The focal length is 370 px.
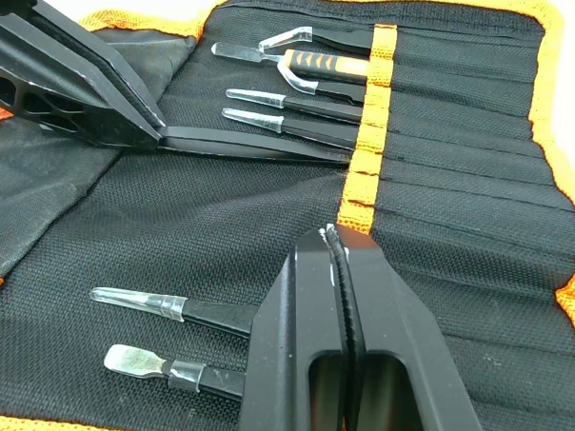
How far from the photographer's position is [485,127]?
0.458 feet

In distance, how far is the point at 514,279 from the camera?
0.098 m

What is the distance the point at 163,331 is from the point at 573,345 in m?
0.103

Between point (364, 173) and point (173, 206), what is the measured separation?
61 millimetres

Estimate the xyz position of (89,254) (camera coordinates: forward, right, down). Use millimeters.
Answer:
(108, -57, 11)

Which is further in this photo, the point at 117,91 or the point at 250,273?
the point at 117,91

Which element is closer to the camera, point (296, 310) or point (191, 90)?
point (296, 310)

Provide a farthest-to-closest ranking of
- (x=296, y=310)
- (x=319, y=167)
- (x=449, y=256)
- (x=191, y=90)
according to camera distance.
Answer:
(x=191, y=90)
(x=319, y=167)
(x=449, y=256)
(x=296, y=310)

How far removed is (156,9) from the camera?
0.186m

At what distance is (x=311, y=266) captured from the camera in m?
0.072

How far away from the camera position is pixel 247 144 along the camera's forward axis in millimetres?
129

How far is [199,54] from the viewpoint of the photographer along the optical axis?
17.0 cm

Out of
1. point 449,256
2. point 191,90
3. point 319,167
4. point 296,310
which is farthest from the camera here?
point 191,90

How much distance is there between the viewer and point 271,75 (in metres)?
0.158

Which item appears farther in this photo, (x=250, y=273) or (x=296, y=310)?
(x=250, y=273)

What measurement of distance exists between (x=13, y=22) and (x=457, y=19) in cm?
17.7

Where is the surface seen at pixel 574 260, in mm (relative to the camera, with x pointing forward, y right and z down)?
(96, 76, 12)

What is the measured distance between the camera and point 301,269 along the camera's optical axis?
71mm

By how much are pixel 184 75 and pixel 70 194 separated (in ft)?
0.237

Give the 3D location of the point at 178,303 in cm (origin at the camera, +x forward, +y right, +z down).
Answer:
(9.9, -2.9, 2.3)

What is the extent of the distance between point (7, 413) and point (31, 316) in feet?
0.076

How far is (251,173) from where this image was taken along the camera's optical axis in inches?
5.00

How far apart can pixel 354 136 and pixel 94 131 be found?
8.9 centimetres
